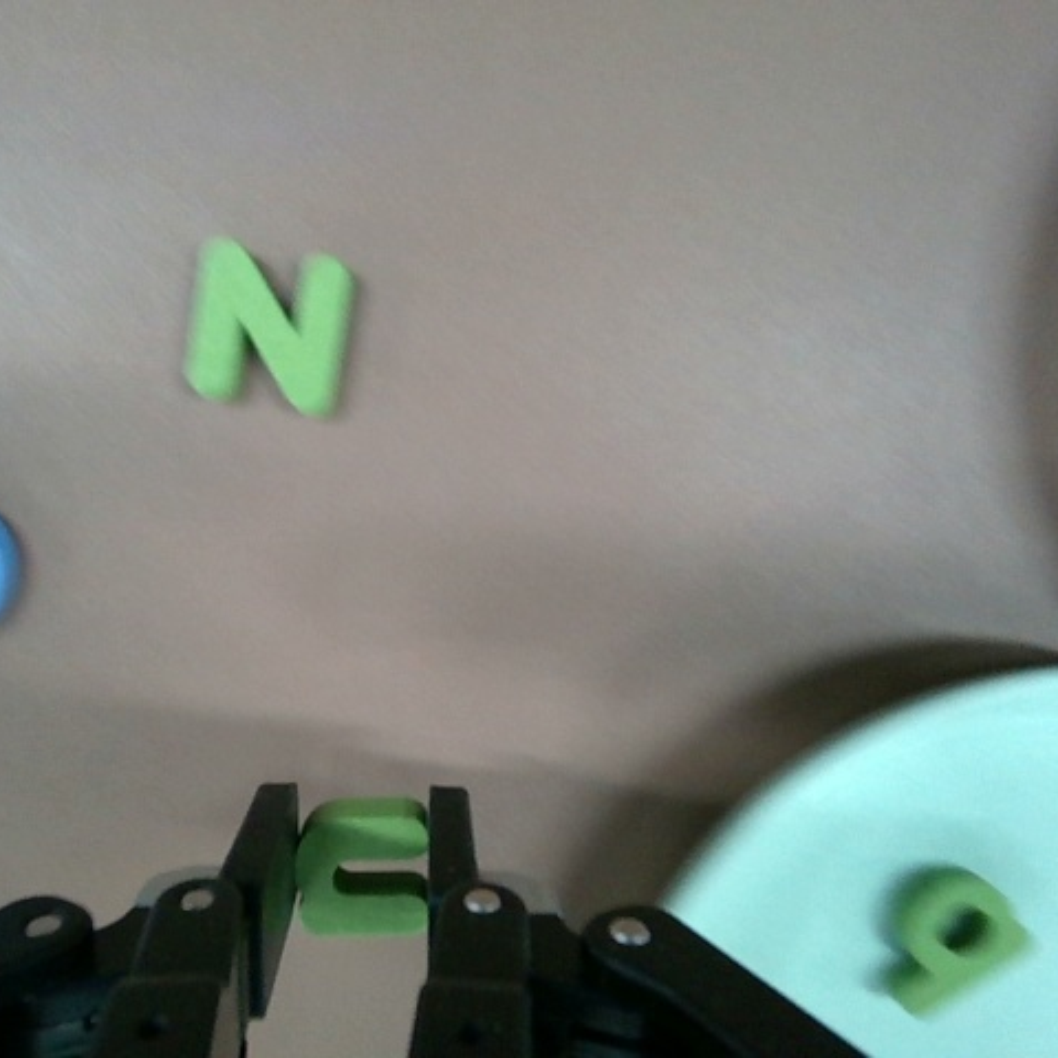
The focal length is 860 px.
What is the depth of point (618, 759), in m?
0.194
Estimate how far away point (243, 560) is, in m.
0.187
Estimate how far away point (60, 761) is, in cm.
19.3
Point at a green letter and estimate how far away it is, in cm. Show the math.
Position in the image: (234, 303)
Edges: (193, 315), (345, 340)
Size in pixels = √((345 − 193)² + (340 − 315)²) = 154 px
True size ≈ 3.1 cm
Depth = focal length × true size / size in pixels = 860 × 3.1 / 154 = 17.3 cm
